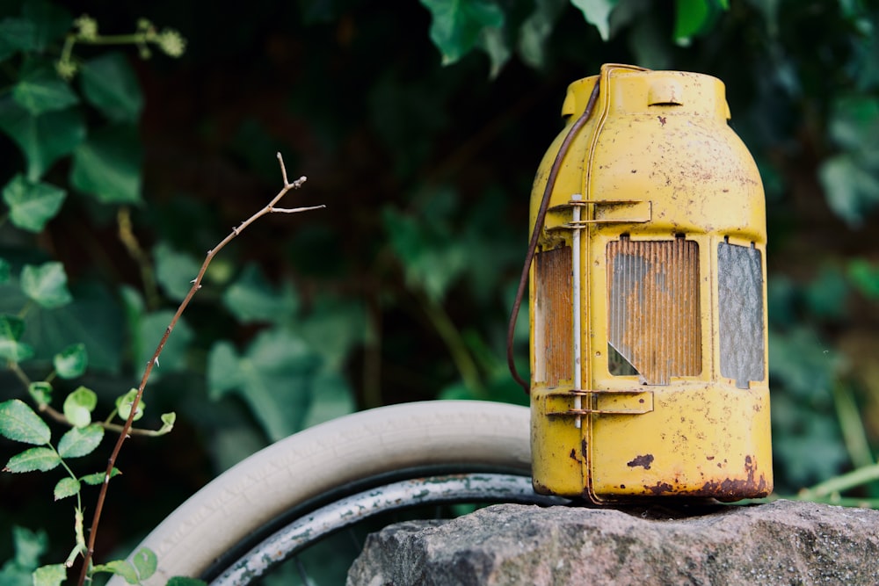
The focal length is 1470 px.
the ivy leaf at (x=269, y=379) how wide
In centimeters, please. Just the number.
7.8
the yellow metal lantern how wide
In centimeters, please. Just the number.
13.8
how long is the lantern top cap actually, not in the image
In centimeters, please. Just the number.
9.6
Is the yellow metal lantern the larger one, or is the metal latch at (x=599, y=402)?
yellow metal lantern
